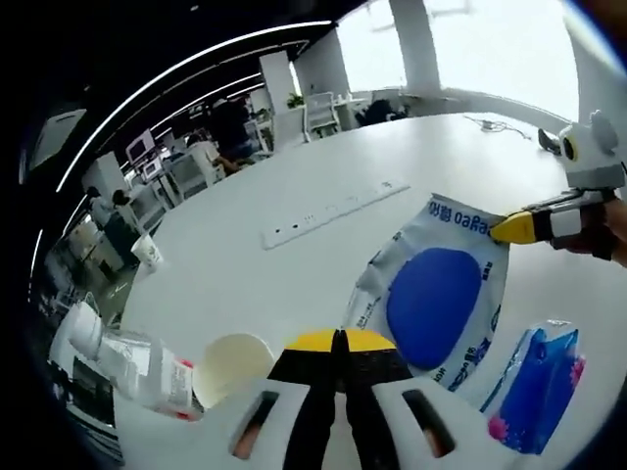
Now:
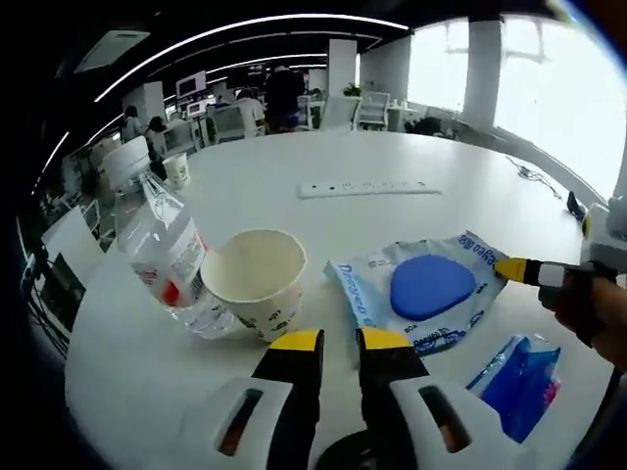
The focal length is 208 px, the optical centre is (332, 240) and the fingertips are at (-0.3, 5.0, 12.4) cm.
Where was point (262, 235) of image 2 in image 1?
[230, 341]
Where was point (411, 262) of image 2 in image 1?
[399, 280]
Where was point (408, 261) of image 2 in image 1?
[394, 283]
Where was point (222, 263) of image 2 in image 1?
[210, 374]
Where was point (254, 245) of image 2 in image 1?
[228, 348]
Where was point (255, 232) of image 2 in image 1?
[224, 339]
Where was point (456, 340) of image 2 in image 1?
[482, 356]
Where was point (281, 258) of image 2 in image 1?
[257, 355]
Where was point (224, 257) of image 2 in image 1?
[209, 368]
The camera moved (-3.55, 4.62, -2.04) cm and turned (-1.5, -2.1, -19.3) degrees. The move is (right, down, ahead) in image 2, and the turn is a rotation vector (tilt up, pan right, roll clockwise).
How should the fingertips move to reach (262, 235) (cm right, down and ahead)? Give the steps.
In image 1: (230, 341)
Lens distortion: too large to triangulate
Estimated depth ≈ 15.5 cm
Right of the camera ≈ -5.5 cm
Down from the camera ≈ -0.4 cm
Offset = (right, down, depth) - fingertips = (-5.5, -0.4, 15.5) - (-0.3, 5.0, 12.4) = (-5.2, -5.4, 3.1) cm
Would closing now pinch that exact spot? no
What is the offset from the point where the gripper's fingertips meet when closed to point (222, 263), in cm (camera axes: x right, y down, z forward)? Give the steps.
In image 1: (210, 374)
Lens distortion: too large to triangulate
Estimated depth ≈ 14.4 cm
Right of the camera ≈ -8.5 cm
Down from the camera ≈ 1.8 cm
Offset = (right, down, depth) - fingertips = (-8.5, 1.8, 14.4) - (-0.3, 5.0, 12.4) = (-8.2, -3.2, 2.0) cm
Would closing now pinch that exact spot? no
